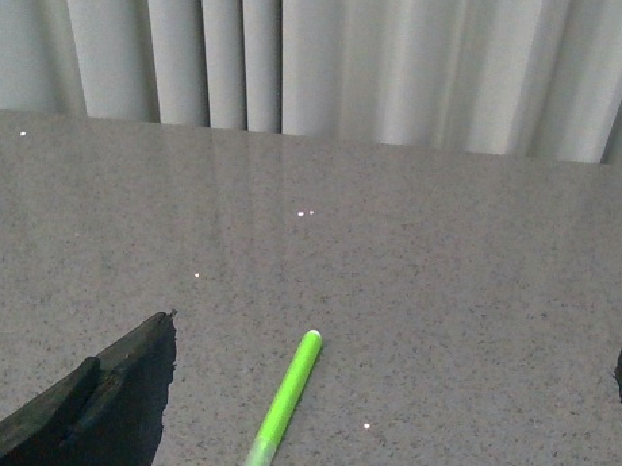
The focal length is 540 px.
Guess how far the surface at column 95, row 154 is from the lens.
678 mm or so.

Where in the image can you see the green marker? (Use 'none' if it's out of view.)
column 280, row 413

